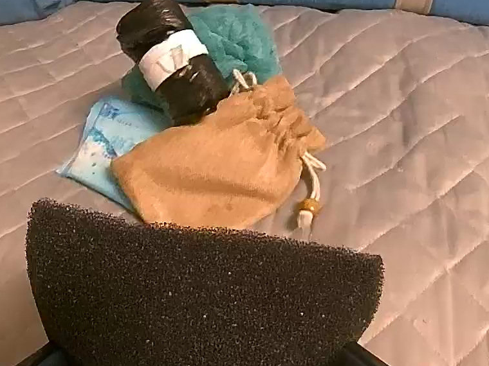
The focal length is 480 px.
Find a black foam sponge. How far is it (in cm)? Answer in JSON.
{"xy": [195, 336], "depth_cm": 12.7}
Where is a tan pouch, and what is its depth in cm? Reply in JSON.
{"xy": [224, 171], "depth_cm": 29.7}
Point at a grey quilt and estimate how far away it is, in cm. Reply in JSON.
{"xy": [467, 159], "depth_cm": 31.1}
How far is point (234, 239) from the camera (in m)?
0.14
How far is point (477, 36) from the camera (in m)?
0.41
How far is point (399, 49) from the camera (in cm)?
39.0
